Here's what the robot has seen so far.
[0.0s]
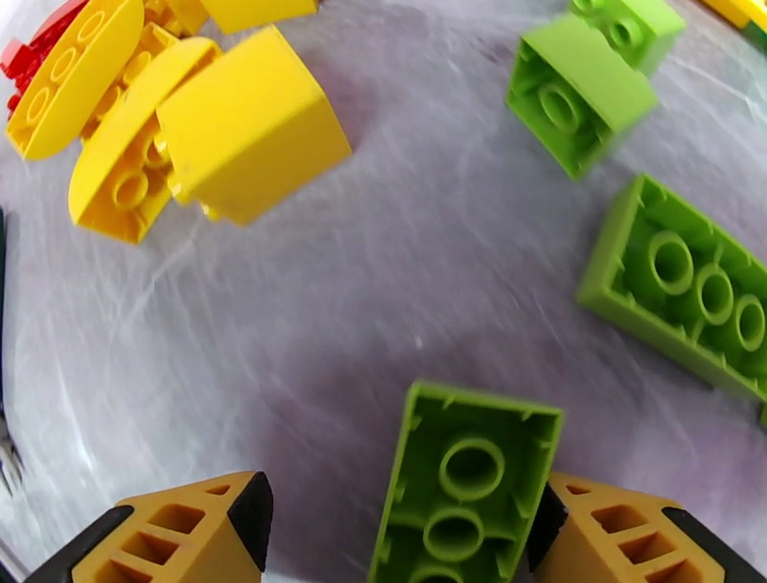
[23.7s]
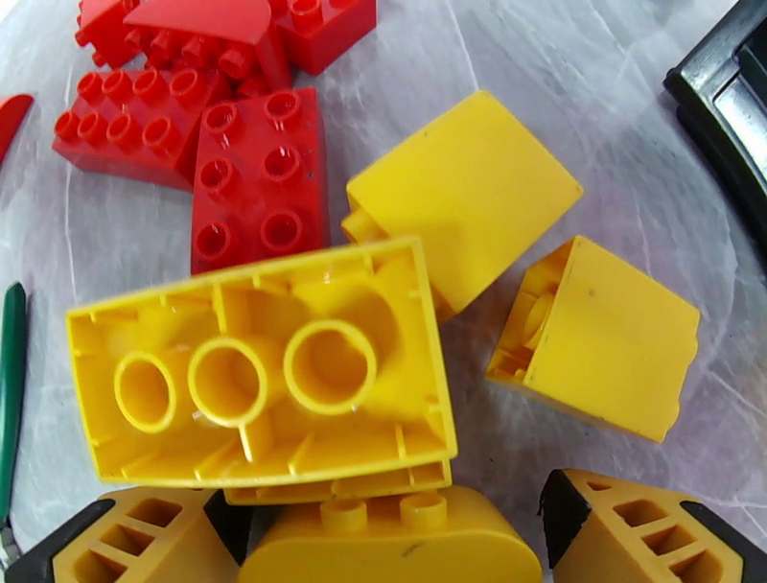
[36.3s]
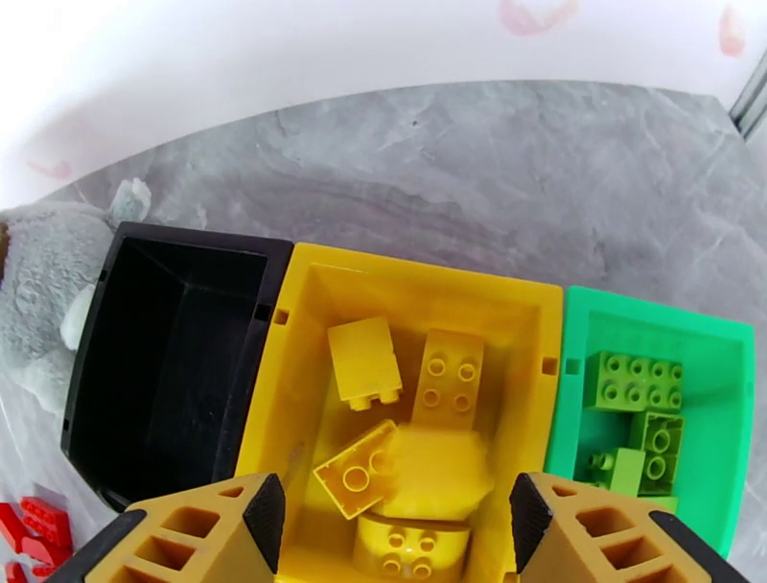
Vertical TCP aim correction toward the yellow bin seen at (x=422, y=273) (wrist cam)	up
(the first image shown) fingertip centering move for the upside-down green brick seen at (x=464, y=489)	right by 1.3 cm / up by 1.4 cm
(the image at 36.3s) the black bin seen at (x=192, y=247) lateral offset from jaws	left by 10.4 cm
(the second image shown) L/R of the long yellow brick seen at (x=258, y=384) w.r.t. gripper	left
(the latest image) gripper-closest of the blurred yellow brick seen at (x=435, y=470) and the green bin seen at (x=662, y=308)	the blurred yellow brick
